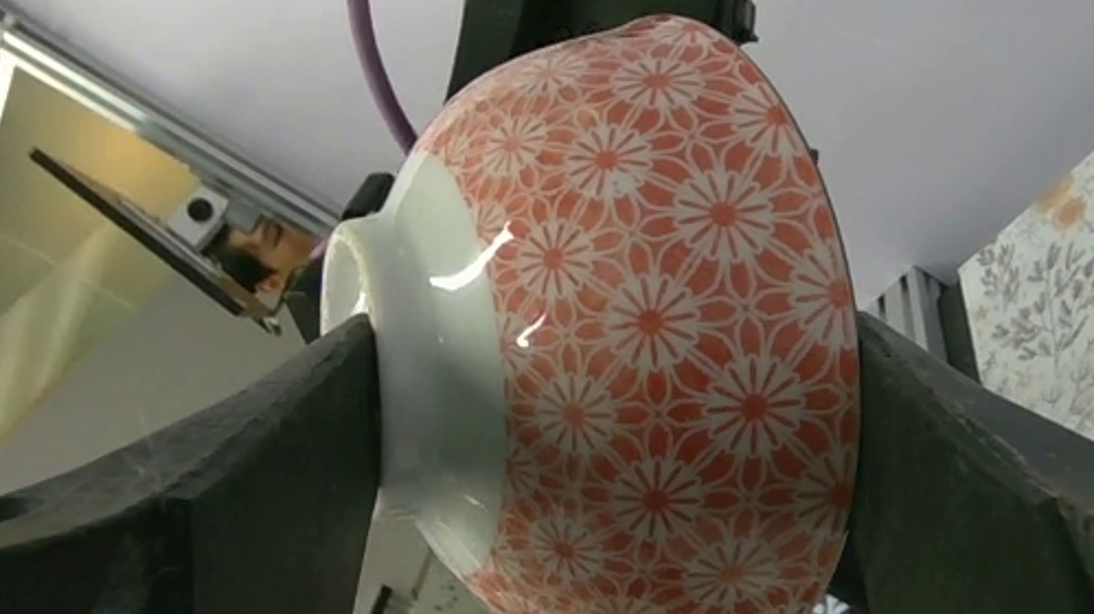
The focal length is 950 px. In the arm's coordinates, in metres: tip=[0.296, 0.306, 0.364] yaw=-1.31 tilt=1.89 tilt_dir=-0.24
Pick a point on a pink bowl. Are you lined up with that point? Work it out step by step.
Pink bowl: pixel (639, 540)
Going straight down, the gripper lands at: (613, 326)
Error right in the picture ≈ -0.014 m (as if seen from straight overhead; perspective puts the point's pixel right of the landing spot)
Error up in the picture ≈ -0.027 m
Picture right, in the arm's axes = (cos(yaw), sin(yaw)) = (cos(-1.31), sin(-1.31)) = (0.258, -0.966)
Picture up, in the arm's axes = (-sin(yaw), cos(yaw)) = (0.966, 0.258)
Move = error right × picture right + error up × picture up = -0.014 × (0.258, -0.966) + (-0.027) × (0.966, 0.258) = (-0.030, 0.007) m
Target = tip + move = (0.296, 0.306) + (-0.030, 0.007) = (0.266, 0.313) m
Distance to move = √((-0.030)² + 0.007²) = 0.031 m
Lined up (within 0.02 m)? 0.031 ≥ 0.02, so no
